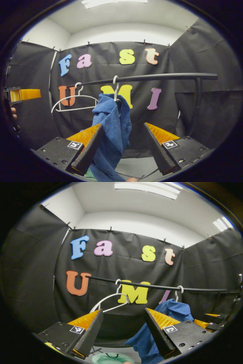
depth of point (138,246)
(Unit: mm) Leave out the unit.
881

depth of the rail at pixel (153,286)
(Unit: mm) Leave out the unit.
331

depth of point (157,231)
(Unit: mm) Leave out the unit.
1293

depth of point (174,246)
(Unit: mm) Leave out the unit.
941

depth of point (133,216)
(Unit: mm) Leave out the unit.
1382

